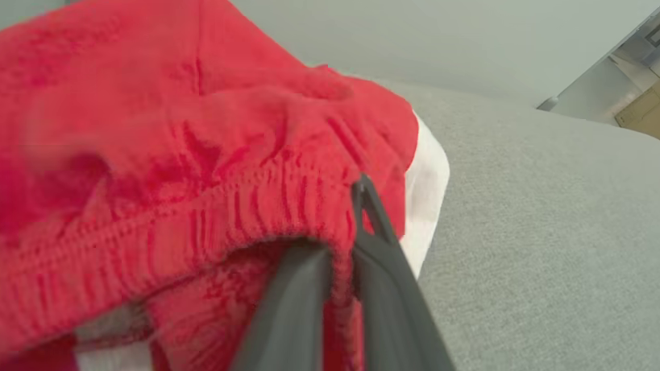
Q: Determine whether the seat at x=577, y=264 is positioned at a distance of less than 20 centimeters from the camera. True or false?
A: False
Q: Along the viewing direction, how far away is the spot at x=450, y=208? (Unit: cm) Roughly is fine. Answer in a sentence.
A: The camera is separated from the spot at x=450, y=208 by 25 centimeters.
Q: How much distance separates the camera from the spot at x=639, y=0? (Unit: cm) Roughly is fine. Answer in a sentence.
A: The depth of the spot at x=639, y=0 is 75 centimeters.
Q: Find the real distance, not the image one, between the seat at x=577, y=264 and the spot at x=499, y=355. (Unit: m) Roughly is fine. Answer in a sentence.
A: The actual distance between the seat at x=577, y=264 and the spot at x=499, y=355 is close to 0.12 meters.
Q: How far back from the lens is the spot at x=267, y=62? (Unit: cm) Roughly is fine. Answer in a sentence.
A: From the lens, the spot at x=267, y=62 is about 14 centimeters away.
